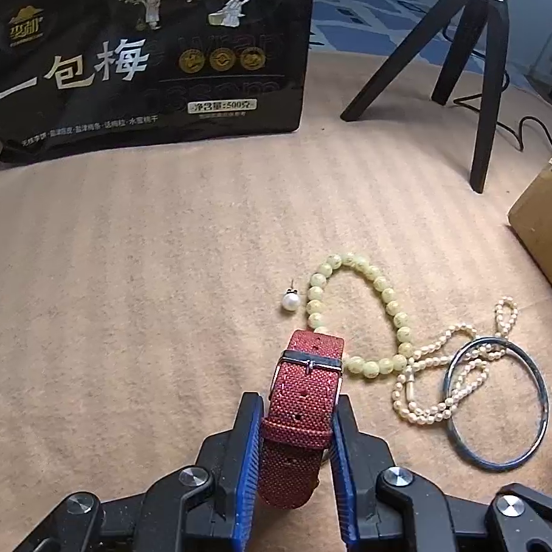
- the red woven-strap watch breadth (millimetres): 19
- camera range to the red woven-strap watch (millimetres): 103
